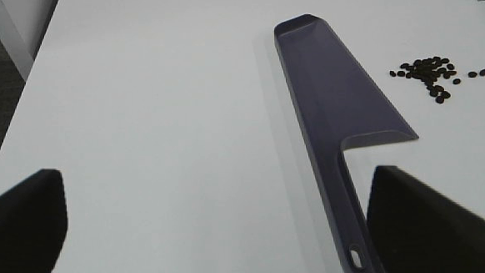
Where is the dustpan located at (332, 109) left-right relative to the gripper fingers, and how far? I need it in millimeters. Right 137 millimeters
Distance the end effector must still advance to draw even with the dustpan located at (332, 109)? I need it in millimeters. ~330 millimeters
